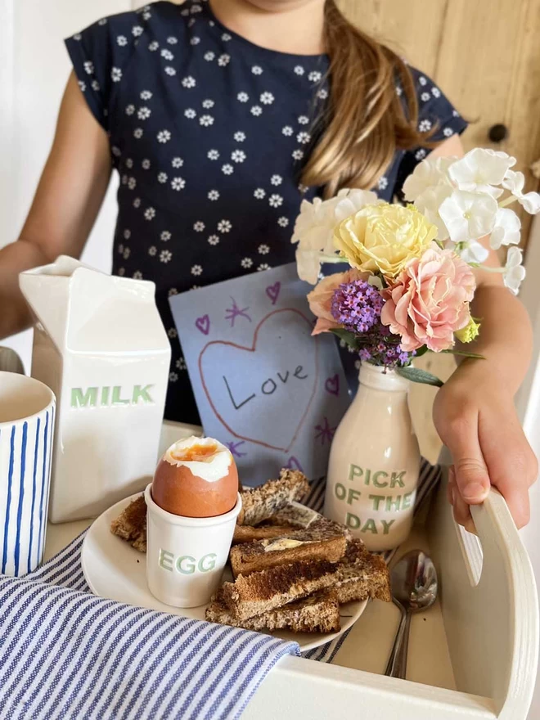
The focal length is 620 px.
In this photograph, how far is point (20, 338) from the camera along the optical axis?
143 cm

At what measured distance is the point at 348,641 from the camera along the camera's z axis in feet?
1.41

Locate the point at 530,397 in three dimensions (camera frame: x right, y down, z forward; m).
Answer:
(0.54, 0.08, 1.27)

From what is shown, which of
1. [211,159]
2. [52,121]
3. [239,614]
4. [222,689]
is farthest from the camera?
[52,121]

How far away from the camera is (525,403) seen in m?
1.29

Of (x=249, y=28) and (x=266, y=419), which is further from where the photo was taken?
(x=249, y=28)

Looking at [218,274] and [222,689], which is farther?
[218,274]

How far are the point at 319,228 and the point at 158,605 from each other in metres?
0.33

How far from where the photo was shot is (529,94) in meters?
1.50

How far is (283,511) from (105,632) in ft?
0.70

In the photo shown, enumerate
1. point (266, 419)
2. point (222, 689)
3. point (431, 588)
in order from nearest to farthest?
point (222, 689) < point (431, 588) < point (266, 419)

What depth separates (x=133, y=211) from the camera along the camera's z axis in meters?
0.82

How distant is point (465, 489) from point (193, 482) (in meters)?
0.19

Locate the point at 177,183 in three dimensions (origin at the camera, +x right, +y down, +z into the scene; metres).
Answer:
(-0.12, -0.22, 0.78)

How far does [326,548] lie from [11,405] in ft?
0.84

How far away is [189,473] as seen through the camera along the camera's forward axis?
1.31 ft

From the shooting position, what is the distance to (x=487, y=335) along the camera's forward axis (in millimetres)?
612

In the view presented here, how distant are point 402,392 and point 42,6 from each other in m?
1.23

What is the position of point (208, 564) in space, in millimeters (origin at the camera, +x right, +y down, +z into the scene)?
(-42, 140, 422)

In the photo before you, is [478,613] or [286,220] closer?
[478,613]

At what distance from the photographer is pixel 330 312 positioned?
51 cm

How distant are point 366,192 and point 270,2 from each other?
38 centimetres

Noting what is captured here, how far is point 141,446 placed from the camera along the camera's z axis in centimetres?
54
